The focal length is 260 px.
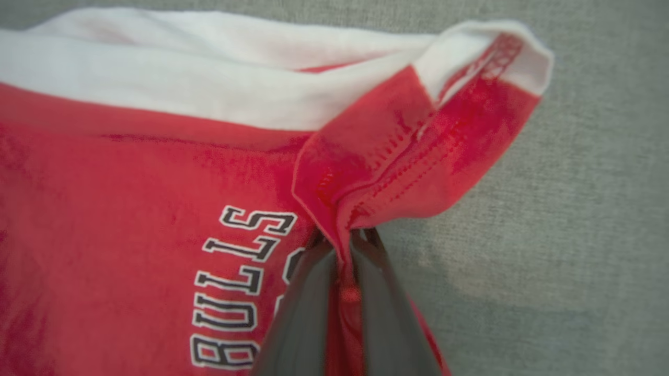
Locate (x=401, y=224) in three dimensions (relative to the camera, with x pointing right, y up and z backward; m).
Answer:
(0.024, -0.014, -0.093)

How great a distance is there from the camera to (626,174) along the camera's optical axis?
9.0cm

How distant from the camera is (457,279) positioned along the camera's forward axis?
94mm

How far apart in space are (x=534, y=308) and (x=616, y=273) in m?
0.034

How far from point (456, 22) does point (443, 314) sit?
107 millimetres

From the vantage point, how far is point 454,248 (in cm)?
9.3

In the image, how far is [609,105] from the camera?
0.090 meters

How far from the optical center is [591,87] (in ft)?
0.296

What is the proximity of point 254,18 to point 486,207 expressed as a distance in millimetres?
110

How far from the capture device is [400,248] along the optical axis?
0.094m

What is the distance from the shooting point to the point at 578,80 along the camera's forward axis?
0.090m

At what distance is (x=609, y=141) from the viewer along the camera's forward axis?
9.0 centimetres

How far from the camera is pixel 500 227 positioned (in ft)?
0.303

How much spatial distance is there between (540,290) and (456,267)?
3.3cm

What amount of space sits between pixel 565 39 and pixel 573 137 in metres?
0.036

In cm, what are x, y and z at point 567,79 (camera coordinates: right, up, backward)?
(8.4, 3.9, -9.0)

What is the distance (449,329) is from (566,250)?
52mm

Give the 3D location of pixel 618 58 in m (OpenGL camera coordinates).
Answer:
(0.105, 0.048, -0.090)
